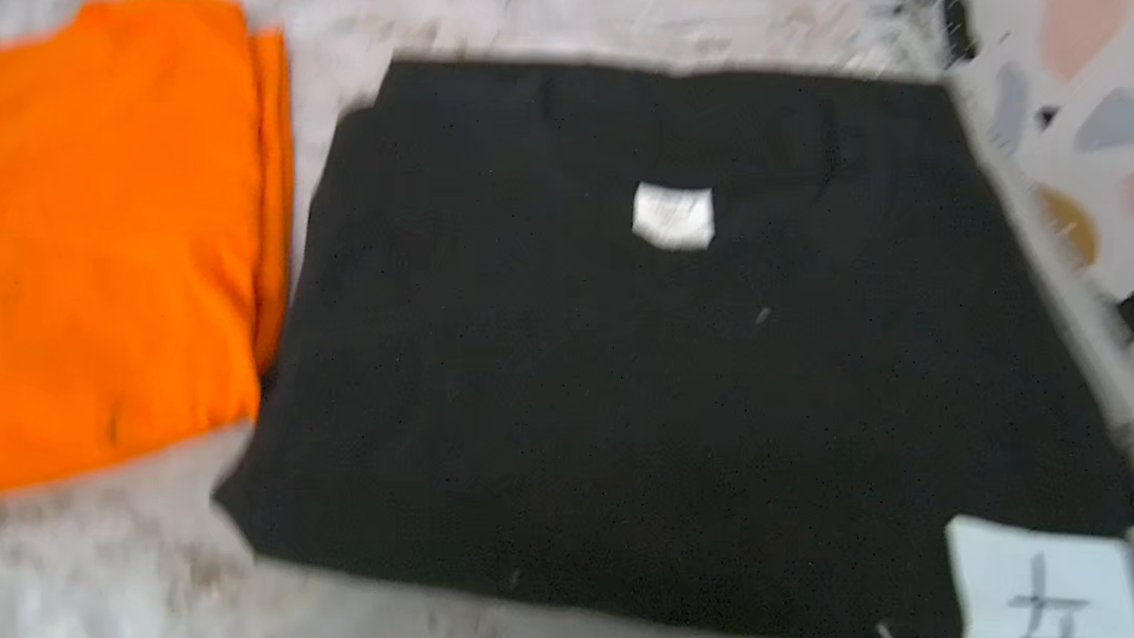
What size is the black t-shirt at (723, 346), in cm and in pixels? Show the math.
Physical size ≈ 27.1 cm
Edges: (295, 299), (1088, 387)
Size in pixels = √((1088 − 295)² + (387 − 299)²) = 798 px
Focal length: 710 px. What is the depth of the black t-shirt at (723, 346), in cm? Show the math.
Distance = focal length × physical size / size in pixels = 710 × 27.1 / 798 = 24.1 cm
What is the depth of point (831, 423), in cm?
22.4
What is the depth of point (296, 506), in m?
0.191
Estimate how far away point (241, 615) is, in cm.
20.5
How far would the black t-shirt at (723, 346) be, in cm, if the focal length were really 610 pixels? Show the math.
Distance = focal length × physical size / size in pixels = 610 × 27.1 / 798 = 20.7 cm
